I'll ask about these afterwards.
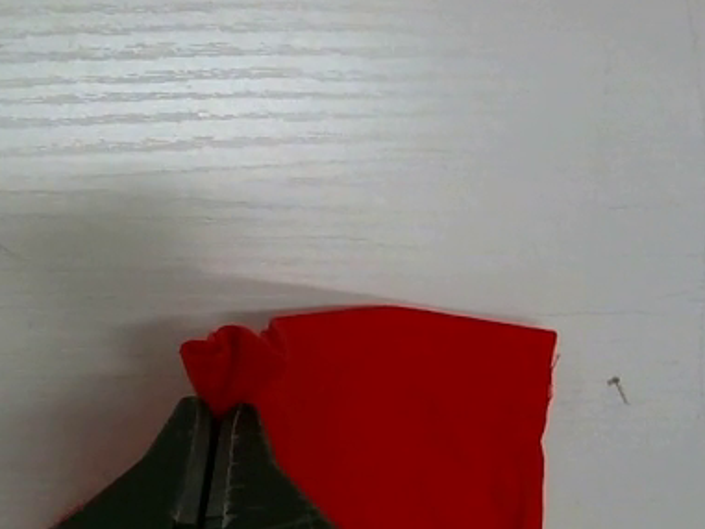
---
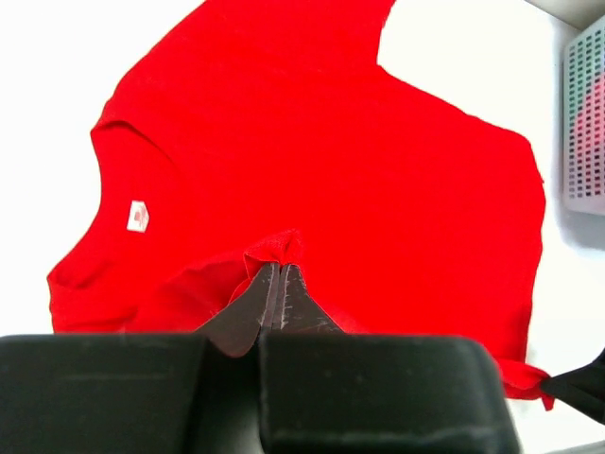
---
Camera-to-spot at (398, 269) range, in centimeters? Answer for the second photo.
44.9

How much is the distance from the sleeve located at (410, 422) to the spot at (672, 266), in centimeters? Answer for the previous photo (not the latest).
8.8

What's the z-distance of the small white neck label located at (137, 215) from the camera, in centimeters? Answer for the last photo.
32.7

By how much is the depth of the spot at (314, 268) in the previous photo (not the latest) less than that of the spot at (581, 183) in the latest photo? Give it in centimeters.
36.8

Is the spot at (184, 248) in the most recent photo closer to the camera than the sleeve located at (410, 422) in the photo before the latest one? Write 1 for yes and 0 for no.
0

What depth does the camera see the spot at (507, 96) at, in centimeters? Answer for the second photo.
54.3

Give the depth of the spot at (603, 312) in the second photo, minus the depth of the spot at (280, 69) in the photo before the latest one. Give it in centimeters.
44.8

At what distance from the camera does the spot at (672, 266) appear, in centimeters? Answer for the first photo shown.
22.0

